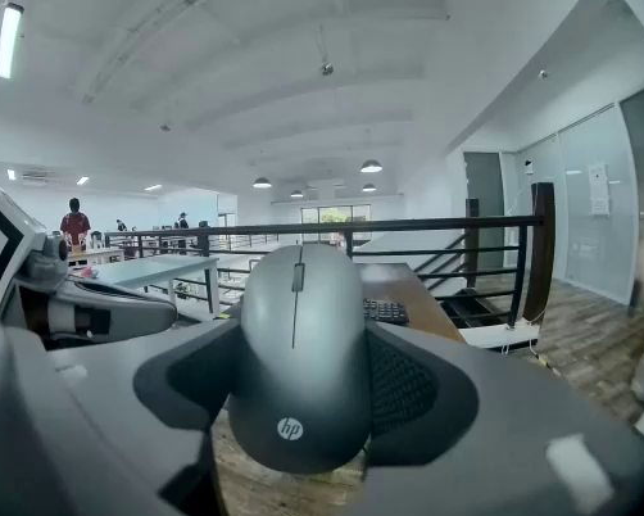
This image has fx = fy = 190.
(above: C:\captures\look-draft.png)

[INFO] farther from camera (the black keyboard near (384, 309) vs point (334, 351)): The black keyboard near (384, 309)
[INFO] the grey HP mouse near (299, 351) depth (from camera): 8.0 cm
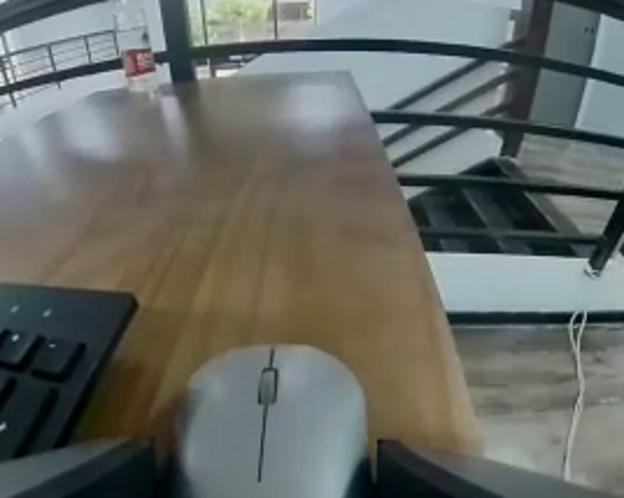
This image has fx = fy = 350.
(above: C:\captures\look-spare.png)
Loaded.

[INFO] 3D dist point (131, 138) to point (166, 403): 37.1 cm
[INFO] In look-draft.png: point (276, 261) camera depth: 9.8 cm
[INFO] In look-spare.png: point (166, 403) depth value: 11.6 cm
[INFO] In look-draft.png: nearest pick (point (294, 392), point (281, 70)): Point (294, 392)
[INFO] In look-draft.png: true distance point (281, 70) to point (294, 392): 394.3 cm
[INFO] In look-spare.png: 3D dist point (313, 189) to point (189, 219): 9.2 cm
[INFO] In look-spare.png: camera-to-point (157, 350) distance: 13.6 cm
